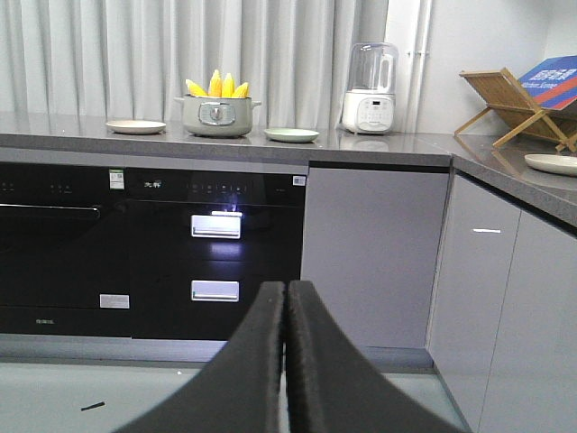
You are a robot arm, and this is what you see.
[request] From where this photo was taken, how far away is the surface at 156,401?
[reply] 145 cm.
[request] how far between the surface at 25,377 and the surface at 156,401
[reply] Close to 48 cm.
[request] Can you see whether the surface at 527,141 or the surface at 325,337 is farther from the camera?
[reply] The surface at 527,141 lies farther out.
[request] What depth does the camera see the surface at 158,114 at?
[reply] About 203 cm from the camera.
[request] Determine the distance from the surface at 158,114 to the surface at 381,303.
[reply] They're about 128 cm apart.
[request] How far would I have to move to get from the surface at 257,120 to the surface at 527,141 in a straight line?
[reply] About 114 cm, straight-line.
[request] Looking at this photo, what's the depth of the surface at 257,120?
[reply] Roughly 203 cm.
